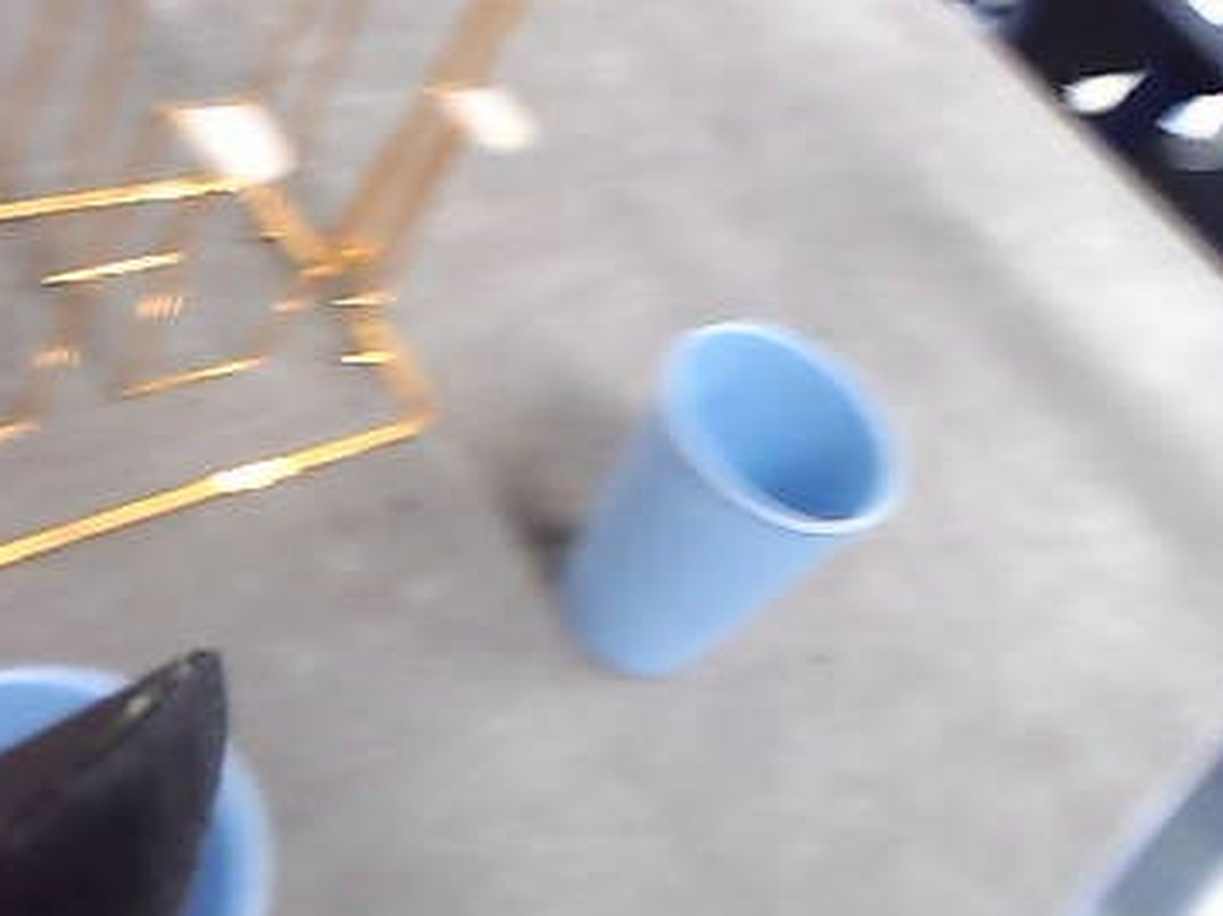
In the real world, how wide is the blue cup at (719, 490)?
Roughly 0.067m.

i need the depth for the blue cup at (719, 490)
That's 0.434m.

